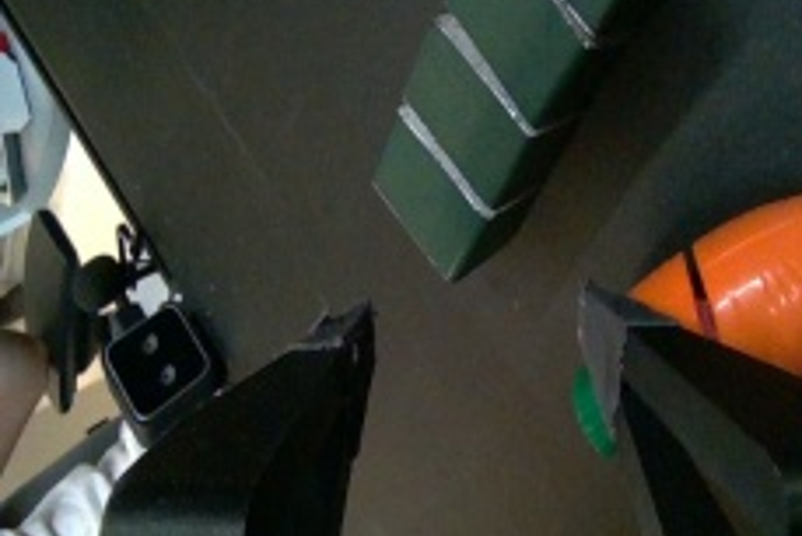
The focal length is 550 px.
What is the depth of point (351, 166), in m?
0.233
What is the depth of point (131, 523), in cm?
7.1
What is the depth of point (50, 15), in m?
0.387
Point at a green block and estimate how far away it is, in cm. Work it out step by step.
Pixel: (453, 89)
Opposite edges: (445, 151), (504, 86)
Size in the image = sqrt((504 - 445)^2 + (151 - 86)^2) = 88 px
True size ≈ 2.2 cm
Depth = focal length * true size / size in the image = 550 * 2.2 / 88 = 13.8 cm
